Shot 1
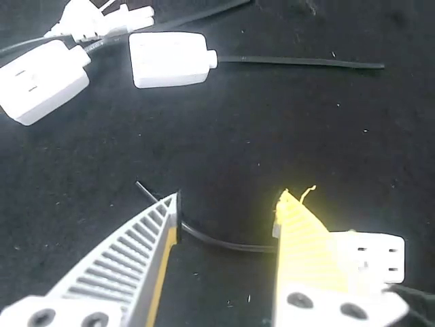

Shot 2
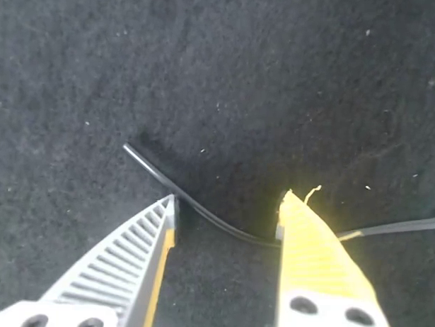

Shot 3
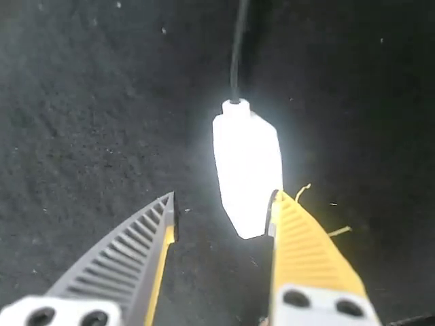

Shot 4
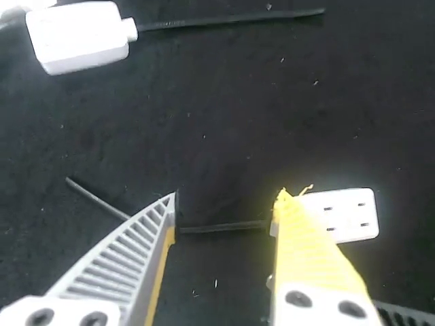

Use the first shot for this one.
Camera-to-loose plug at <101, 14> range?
It's 20.7 centimetres away.
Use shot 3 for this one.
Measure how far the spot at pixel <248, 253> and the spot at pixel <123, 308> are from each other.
That's roughly 10.7 centimetres.
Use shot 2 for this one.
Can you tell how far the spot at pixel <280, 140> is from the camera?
12.1 centimetres, roughly.
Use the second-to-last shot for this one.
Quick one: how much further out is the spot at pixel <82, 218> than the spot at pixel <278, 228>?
I'd say 5.2 centimetres.
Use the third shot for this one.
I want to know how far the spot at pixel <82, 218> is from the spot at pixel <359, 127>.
Roughly 14.0 centimetres in a straight line.
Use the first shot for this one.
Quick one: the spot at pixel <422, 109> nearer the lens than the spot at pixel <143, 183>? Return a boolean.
false
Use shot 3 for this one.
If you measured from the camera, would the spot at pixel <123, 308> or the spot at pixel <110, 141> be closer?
Should be the spot at pixel <123, 308>.
